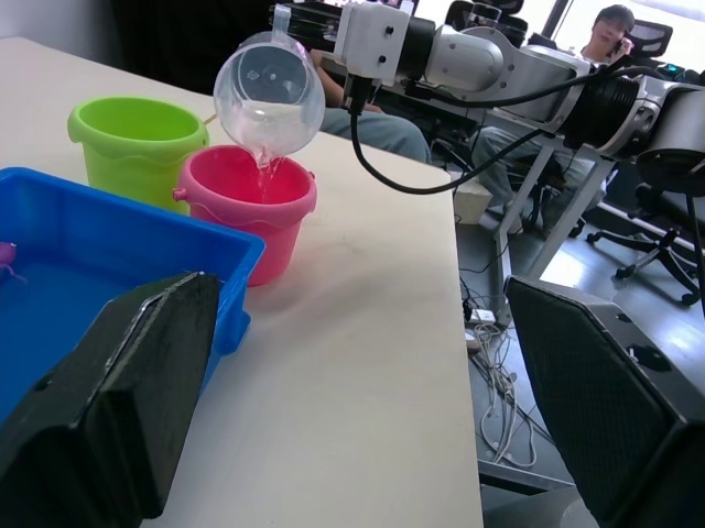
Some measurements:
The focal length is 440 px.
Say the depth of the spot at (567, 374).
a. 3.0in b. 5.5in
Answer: a
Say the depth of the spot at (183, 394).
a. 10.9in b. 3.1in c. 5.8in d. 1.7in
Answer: b
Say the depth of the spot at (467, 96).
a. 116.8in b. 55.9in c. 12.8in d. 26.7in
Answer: c
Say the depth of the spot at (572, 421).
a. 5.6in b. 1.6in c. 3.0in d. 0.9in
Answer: c
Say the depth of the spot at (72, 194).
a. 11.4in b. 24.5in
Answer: a
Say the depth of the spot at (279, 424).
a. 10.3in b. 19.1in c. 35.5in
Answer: a
